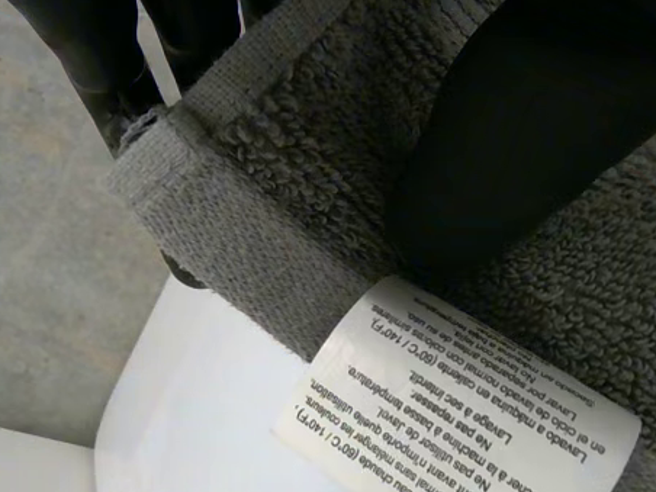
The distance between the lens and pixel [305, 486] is 25.0 centimeters.
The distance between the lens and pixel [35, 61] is 49.8 centimeters.
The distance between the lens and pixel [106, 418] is 55.9 centimeters.
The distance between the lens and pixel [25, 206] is 51.7 centimeters.
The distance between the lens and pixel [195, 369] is 41.6 centimeters.
